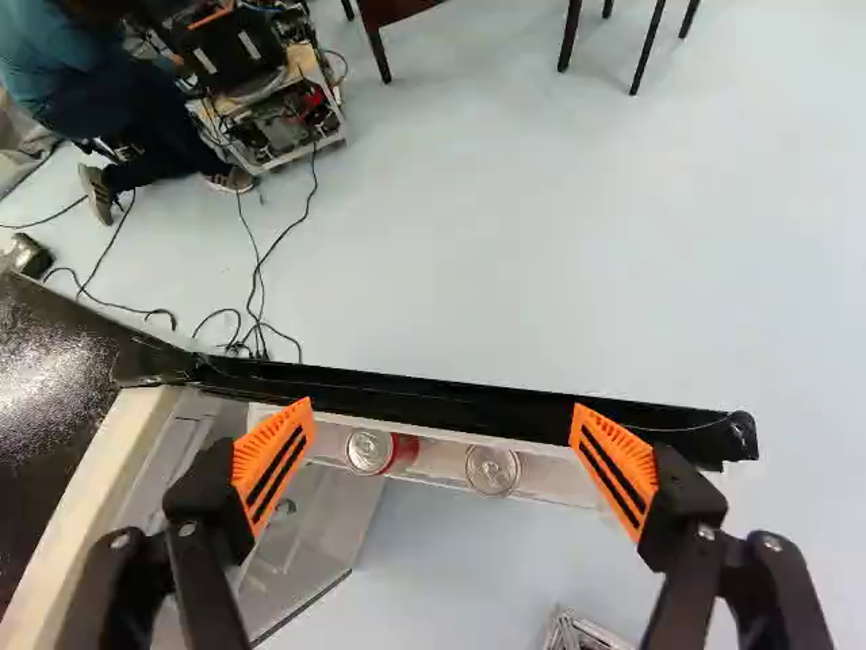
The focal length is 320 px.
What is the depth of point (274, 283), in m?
1.36
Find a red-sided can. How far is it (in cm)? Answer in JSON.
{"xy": [374, 452], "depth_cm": 32.6}
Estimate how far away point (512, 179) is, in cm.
130.9
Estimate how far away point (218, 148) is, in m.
1.47
